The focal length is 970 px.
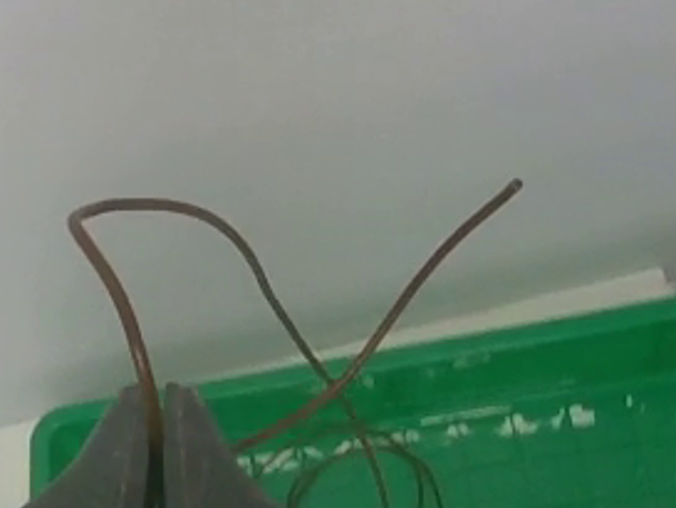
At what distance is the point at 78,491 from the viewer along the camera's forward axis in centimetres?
9.9

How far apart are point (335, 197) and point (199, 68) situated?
0.347 ft

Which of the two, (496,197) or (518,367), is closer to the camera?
(496,197)

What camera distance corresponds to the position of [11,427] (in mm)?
559

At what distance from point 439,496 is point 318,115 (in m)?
0.22

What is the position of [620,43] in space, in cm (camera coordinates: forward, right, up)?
(40.1, 10.6, 8.0)

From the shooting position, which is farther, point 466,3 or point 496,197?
point 496,197

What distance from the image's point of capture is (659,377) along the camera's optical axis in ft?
1.71

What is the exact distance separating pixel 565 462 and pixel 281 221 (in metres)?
0.19

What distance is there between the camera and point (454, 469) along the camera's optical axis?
1.685 ft

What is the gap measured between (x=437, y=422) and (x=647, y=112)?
188 millimetres

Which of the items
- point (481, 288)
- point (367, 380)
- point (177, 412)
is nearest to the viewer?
point (177, 412)

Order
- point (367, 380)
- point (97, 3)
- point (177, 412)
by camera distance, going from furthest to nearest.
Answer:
1. point (367, 380)
2. point (97, 3)
3. point (177, 412)

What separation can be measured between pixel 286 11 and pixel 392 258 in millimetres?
177

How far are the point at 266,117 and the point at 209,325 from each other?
0.515ft

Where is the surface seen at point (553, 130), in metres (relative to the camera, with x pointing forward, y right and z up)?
(0.435, 0.089, 0.052)

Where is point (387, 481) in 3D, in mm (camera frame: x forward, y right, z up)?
(515, 25, -120)

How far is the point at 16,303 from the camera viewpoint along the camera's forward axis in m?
0.45

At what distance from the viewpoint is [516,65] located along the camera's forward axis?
39.7cm

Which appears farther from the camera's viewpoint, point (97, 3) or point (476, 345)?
point (476, 345)

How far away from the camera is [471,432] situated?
0.52m

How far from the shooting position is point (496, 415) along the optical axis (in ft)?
1.72

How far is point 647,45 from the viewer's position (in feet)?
1.33
